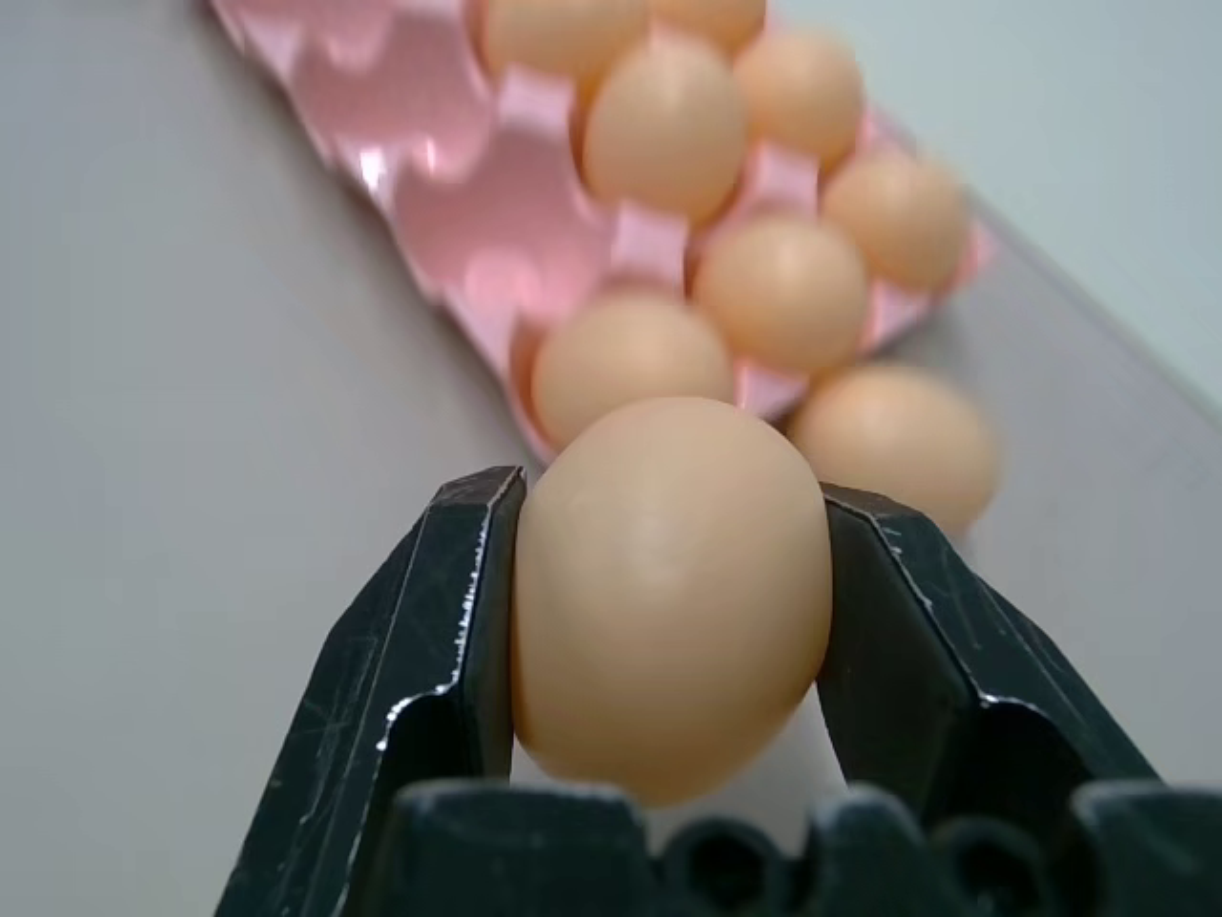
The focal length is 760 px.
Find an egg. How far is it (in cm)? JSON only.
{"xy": [673, 564], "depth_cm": 7.6}
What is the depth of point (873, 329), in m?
0.18
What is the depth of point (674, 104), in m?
0.18
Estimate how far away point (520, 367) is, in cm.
16.5
